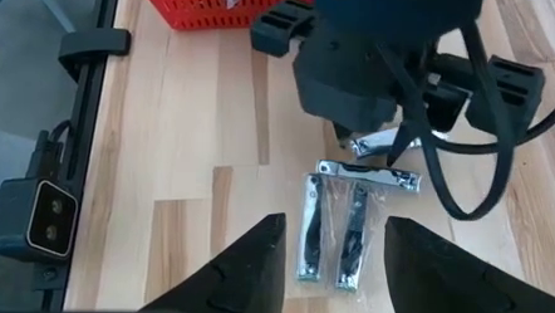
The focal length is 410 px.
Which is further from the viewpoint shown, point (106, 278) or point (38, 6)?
point (38, 6)

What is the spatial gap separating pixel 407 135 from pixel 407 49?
3.59 inches

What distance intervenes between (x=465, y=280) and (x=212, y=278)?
0.04 m

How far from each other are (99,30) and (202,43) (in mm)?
92

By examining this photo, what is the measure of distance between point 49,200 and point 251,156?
142 millimetres

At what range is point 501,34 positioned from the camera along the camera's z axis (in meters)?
0.36

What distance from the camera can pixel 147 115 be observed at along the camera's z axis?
1.126 feet

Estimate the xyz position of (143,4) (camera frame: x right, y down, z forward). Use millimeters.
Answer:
(-127, -145, 395)

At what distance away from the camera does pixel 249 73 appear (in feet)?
1.17

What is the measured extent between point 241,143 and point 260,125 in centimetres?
2.2

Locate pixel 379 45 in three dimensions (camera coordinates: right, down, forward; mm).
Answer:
(50, -54, 196)

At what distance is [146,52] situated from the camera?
14.60 inches

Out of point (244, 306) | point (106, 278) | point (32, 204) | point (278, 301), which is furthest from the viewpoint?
point (106, 278)

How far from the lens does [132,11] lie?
0.39 meters

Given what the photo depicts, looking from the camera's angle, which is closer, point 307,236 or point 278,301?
point 278,301

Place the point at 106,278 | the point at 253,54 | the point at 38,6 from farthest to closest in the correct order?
the point at 38,6
the point at 253,54
the point at 106,278

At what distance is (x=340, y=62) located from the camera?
0.655 feet

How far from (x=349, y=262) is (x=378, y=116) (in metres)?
0.12

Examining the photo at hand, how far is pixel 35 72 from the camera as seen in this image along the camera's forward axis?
4.624ft

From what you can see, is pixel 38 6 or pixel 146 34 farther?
pixel 38 6

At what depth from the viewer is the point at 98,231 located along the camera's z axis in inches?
11.92

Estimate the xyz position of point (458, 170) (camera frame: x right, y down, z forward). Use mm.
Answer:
(142, 11, 311)

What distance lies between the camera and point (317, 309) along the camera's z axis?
274 millimetres
